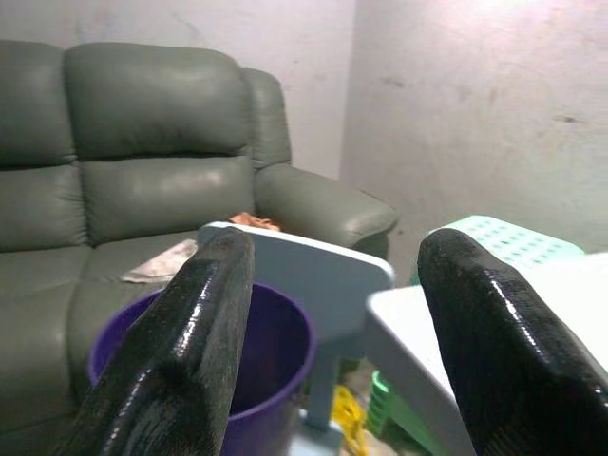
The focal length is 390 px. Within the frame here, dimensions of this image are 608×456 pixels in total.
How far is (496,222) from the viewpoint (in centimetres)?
91.7

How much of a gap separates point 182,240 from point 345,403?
63.2 centimetres

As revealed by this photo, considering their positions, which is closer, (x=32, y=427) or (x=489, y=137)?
(x=32, y=427)

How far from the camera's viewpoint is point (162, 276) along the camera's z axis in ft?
3.06

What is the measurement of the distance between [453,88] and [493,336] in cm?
124.2

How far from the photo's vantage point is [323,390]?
2.322ft

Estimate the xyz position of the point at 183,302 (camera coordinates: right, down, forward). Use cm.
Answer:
(-2.1, 1.3, 6.5)

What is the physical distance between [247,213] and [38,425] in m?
0.74

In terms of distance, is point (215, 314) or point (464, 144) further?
point (464, 144)

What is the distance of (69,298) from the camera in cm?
84.4

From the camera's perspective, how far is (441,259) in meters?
0.09

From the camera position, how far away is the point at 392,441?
996mm

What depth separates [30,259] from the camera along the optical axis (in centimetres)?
98.1

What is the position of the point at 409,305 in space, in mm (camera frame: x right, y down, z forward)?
(83, 63, 302)

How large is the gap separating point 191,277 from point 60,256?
1118 mm

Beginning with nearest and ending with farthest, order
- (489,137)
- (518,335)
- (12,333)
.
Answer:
(518,335), (12,333), (489,137)

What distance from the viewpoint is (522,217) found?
99.0 cm
